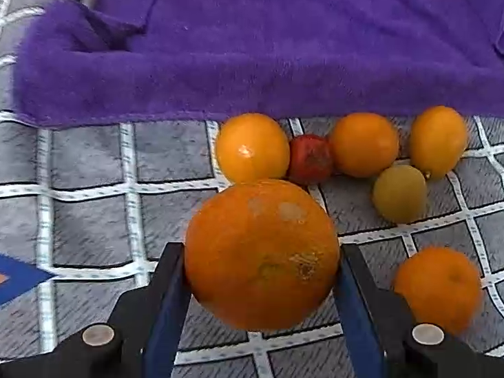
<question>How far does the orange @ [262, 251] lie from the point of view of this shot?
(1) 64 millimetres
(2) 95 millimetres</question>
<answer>2</answer>
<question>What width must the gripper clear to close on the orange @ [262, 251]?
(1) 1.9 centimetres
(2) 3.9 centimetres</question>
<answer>2</answer>
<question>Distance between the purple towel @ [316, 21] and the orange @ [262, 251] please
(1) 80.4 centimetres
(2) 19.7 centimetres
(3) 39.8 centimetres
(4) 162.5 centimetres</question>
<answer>2</answer>
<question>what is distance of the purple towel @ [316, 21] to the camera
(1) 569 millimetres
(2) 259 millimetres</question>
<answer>2</answer>
